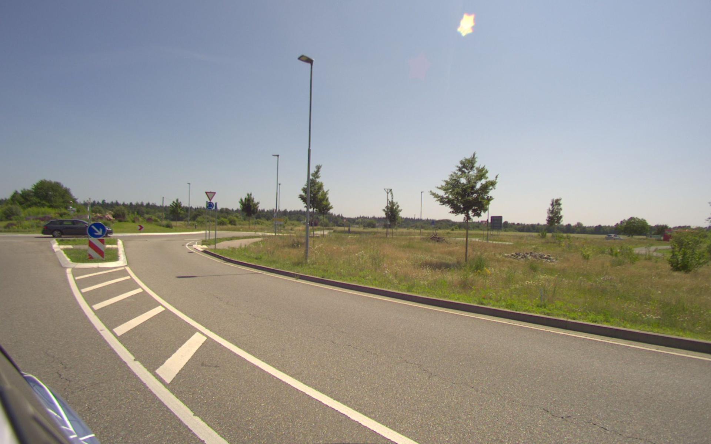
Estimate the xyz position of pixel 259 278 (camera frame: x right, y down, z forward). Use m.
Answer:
(-2.95, 1.84, 12.04)

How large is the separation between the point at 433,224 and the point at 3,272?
139ft

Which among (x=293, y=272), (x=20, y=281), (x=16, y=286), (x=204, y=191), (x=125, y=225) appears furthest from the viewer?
(x=125, y=225)

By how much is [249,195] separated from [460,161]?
190 ft

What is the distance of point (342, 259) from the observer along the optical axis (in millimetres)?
15991

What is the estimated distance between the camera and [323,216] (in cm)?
3790

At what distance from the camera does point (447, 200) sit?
49.8 ft

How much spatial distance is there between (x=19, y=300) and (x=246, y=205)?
61120 mm

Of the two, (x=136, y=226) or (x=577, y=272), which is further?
(x=136, y=226)

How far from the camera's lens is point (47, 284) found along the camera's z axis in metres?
9.51

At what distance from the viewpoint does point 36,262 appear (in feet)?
48.7

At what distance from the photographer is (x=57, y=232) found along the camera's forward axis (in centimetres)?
2919

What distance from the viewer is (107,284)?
31.5 ft

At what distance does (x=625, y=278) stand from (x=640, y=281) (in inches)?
16.4

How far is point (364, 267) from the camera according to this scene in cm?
1348

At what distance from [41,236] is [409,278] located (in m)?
31.1

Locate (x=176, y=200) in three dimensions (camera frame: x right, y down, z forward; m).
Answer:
(-32.69, -3.71, 69.61)

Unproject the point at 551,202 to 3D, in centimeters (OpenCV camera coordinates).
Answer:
(2775, -249, 5079)

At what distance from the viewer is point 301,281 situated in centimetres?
1180

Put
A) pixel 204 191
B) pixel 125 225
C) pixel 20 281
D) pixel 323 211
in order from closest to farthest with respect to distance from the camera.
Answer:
pixel 20 281 → pixel 204 191 → pixel 323 211 → pixel 125 225

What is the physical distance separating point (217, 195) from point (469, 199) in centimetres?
2167

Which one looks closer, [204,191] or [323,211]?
[204,191]

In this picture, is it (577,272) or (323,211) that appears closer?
(577,272)
